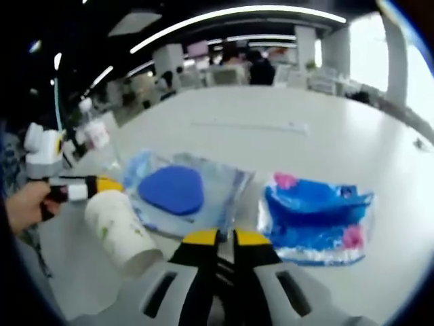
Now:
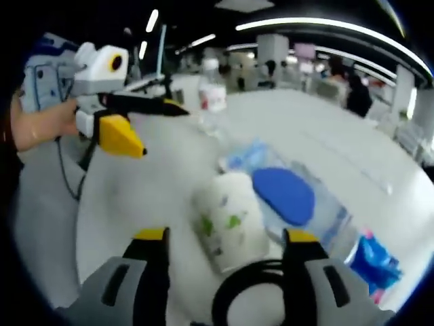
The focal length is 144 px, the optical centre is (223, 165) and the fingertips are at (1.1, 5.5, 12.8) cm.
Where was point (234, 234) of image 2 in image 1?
[107, 241]
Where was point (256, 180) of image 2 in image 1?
[142, 189]
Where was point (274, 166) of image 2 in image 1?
[159, 168]
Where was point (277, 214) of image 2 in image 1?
[165, 212]
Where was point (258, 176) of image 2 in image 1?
[143, 184]
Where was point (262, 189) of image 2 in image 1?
[147, 195]
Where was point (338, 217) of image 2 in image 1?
[235, 184]
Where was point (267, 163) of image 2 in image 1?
[152, 169]
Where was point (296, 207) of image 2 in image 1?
[182, 197]
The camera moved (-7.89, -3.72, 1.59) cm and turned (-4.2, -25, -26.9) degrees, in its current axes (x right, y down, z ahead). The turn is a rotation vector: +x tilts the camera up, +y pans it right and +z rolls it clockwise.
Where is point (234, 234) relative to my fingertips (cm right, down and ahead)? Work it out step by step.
In image 1: (107, 241)
Lens distortion: too large to triangulate
Depth ≈ 10.3 cm
Right of the camera ≈ 0.9 cm
Down from the camera ≈ 5.3 cm
Offset = (right, down, depth) − fingertips = (0.9, 5.3, 10.3) − (1.1, 5.5, 12.8) = (-0.2, -0.2, -2.5) cm
Between the fingers? yes
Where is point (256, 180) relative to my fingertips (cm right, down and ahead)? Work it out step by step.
In image 1: (142, 189)
Lens distortion: too large to triangulate
Depth ≈ 20.4 cm
Right of the camera = (x − centre x) × depth / focal length = (256 − 223) × 20.4 / 144 = 4.7 cm
Down from the camera = (y − centre y) × depth / focal length = (180 − 165) × 20.4 / 144 = 2.1 cm
Offset = (right, down, depth) − fingertips = (4.7, 2.1, 20.4) − (1.1, 5.5, 12.8) = (3.6, -3.4, 7.6) cm
Between the fingers? no
